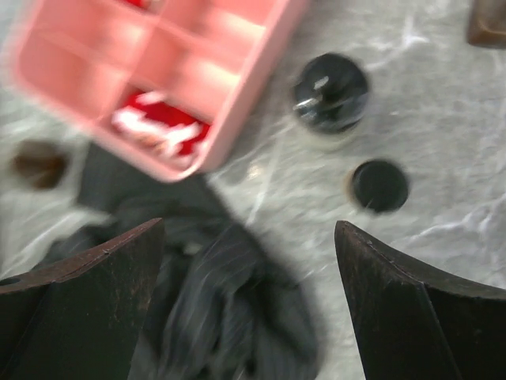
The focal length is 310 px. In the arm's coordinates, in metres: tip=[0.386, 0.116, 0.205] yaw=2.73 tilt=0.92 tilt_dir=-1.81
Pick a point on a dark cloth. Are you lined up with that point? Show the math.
Dark cloth: at (229, 314)
Going straight down, the gripper lands at: (294, 210)
Gap right in the image ≈ -0.041 m
Gap up in the image ≈ -0.080 m
Image right, in the arm's axes = (cos(yaw), sin(yaw)) = (cos(2.73), sin(2.73)) = (-0.916, 0.400)
Image up, in the arm's axes = (-sin(yaw), cos(yaw)) = (-0.400, -0.916)
Move = gap right * image right + gap up * image up = -0.041 * (-0.916, 0.400) + (-0.080) * (-0.400, -0.916) = (0.070, 0.057) m
Target = tip + move = (0.386, 0.116) + (0.070, 0.057) = (0.456, 0.173) m
Distance to move = sqrt(0.070^2 + 0.057^2) = 0.090 m
Lined up (within 0.02 m)? 0.090 >= 0.02, so no
